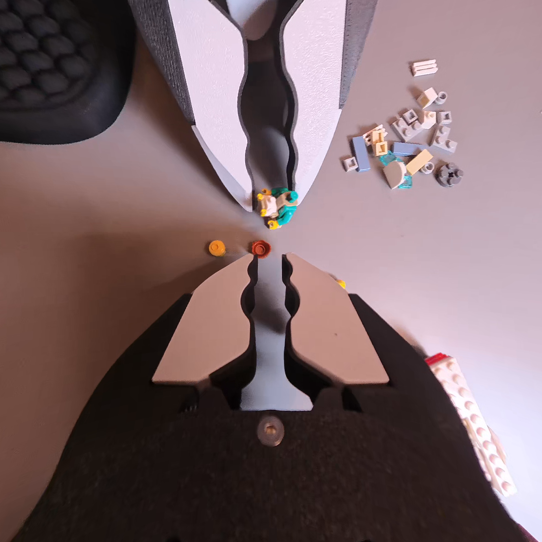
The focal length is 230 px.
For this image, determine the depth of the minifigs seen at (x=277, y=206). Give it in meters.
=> 0.130
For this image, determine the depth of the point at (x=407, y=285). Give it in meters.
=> 0.157
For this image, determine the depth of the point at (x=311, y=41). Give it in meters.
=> 0.096
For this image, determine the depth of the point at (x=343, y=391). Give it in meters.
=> 0.062
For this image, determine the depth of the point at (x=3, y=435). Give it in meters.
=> 0.142
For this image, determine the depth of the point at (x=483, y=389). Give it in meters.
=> 0.154
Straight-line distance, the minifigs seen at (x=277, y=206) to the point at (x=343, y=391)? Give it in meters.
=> 0.098
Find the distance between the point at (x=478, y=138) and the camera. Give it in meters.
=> 0.164
